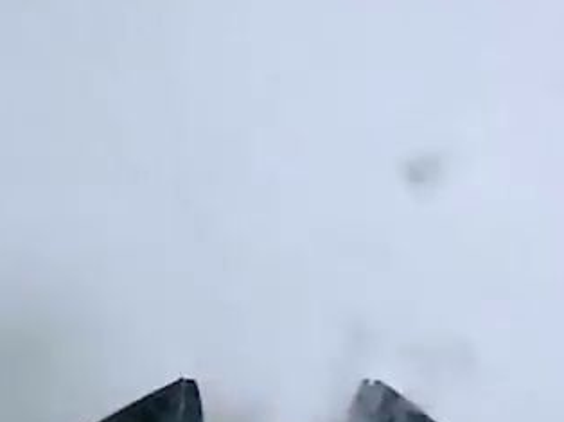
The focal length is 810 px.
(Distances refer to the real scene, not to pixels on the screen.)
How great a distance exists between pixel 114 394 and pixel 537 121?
16.0 cm

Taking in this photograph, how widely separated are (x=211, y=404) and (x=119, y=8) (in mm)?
138

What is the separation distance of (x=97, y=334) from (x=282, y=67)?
0.107 metres

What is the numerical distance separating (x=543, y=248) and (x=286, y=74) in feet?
0.327

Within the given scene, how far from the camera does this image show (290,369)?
0.246 meters

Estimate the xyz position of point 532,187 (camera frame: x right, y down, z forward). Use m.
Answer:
(0.079, -0.007, 0.262)

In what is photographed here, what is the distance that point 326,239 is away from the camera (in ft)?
0.845

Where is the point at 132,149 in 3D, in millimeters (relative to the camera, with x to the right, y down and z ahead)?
(-49, -20, 266)

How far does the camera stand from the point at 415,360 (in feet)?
0.809

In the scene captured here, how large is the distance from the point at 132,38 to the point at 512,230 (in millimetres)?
140

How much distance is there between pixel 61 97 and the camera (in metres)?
0.272

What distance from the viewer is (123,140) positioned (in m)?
0.267

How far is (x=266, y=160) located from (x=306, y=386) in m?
0.074

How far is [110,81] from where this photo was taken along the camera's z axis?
0.273 metres

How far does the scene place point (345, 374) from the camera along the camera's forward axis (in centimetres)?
24.5

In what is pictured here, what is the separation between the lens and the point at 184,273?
254mm

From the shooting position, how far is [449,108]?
0.270m

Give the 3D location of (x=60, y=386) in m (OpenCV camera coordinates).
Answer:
(-0.068, 0.054, 0.244)
